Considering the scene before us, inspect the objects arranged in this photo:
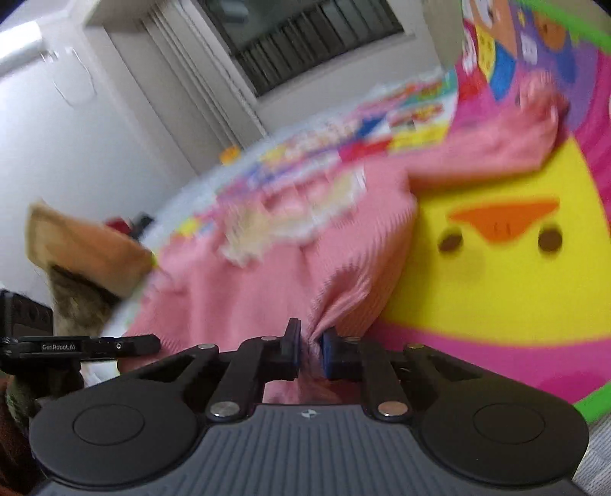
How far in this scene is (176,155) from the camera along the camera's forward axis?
202.5 cm

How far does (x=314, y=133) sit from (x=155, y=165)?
1.593 meters

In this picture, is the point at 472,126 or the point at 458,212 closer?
the point at 458,212

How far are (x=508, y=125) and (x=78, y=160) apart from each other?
2.211 m

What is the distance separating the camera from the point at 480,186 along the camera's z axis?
9.66 inches

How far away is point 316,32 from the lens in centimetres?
172.7

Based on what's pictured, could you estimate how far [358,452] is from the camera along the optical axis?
0.046 meters

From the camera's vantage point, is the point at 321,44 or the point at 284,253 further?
the point at 321,44

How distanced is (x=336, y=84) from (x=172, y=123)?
4.574 ft

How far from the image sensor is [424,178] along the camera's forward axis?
0.268 meters

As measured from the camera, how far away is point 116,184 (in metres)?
1.605

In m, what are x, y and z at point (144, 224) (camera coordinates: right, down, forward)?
(-0.912, -0.194, 1.347)

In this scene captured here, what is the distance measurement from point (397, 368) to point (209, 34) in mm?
2773

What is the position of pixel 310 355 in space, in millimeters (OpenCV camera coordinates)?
(-1, 42, 121)

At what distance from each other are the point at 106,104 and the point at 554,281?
253.7cm

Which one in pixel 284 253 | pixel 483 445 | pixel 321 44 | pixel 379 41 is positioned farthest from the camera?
pixel 321 44

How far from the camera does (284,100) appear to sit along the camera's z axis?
6.917 ft

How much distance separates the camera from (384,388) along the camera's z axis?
6.7 cm

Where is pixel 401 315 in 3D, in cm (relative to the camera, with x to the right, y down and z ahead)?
(6.2, 3.9, 19.2)

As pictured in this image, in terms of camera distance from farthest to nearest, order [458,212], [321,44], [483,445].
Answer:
[321,44] > [458,212] > [483,445]

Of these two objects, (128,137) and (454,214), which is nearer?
(454,214)

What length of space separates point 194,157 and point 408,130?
7.167ft

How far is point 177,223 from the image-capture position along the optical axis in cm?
91.0
